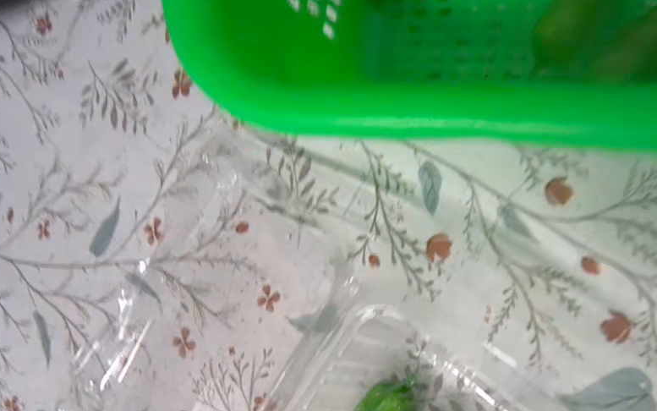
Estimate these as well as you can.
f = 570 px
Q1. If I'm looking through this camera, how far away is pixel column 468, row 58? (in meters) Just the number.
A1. 0.260

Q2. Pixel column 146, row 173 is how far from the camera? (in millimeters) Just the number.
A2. 333

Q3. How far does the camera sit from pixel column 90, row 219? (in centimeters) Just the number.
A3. 34.4

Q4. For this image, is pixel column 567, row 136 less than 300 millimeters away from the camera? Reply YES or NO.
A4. YES

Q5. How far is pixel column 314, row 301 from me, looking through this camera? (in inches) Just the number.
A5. 10.6

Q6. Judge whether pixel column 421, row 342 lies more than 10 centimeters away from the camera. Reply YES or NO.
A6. YES

